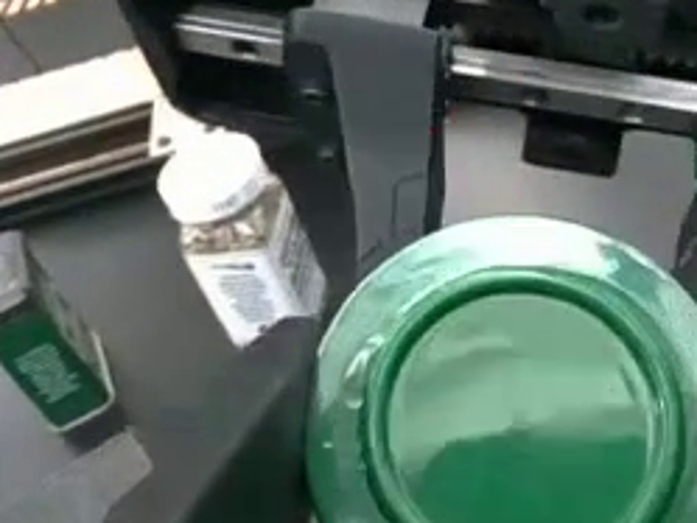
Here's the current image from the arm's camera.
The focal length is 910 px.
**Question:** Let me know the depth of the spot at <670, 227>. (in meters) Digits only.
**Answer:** 0.439

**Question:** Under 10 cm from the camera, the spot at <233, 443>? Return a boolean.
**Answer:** True

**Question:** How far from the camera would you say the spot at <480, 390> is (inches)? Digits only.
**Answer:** 3.4

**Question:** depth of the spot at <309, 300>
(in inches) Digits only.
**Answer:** 17.4

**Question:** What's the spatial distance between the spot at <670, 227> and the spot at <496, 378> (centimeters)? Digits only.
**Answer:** 38.4

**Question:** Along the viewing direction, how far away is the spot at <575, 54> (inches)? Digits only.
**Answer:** 6.5

